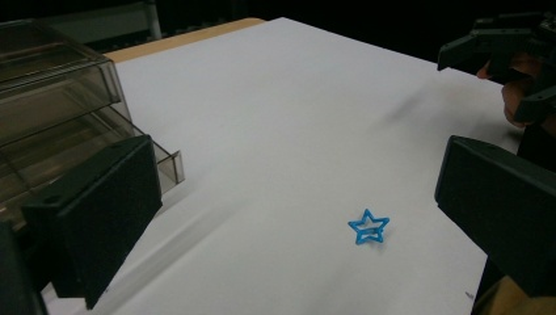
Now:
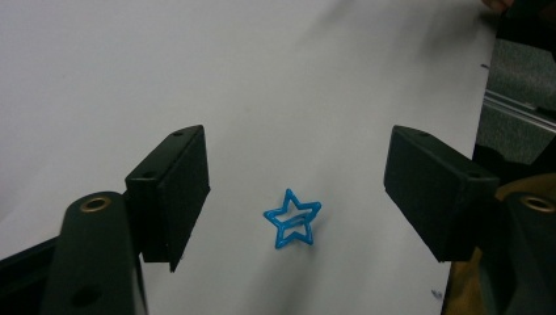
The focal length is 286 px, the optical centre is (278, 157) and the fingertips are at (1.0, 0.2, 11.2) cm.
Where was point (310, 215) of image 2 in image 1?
[381, 226]
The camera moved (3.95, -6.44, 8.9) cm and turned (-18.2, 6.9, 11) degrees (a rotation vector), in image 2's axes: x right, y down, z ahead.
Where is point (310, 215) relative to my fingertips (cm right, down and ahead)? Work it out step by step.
In image 1: (381, 226)
Lens distortion: small
Corrected for the turn = (381, 226) rotated by (18.2, -6.9, -11) degrees = (344, 117)
Shift in y = 117 − 215 = -98 px
Pixels from centre = 117 − 157 = -40 px
Depth = (focal length × move down − pixels from centre × move ahead) ÷ shift = (286 × (-6.44) − (-40) × 8.9) ÷ (-98) = (-1841.84 − (-356)) ÷ (-98) = -1485.84 ÷ (-98) = 15.2 cm
Right of the camera = (x − centre x) × depth ÷ focal length = (310 − 278) × 15.2 ÷ 286 = 1.7 cm
Down from the camera = (y − centre y) × depth ÷ focal length = (215 − 157) × 15.2 ÷ 286 = 3.1 cm
Offset = (right, down, depth) − fingertips = (1.7, 3.1, 15.2) − (1.0, 0.2, 11.2) = (0.7, 2.9, 4.0) cm
If I closed now, would that point be between the fingertips? no
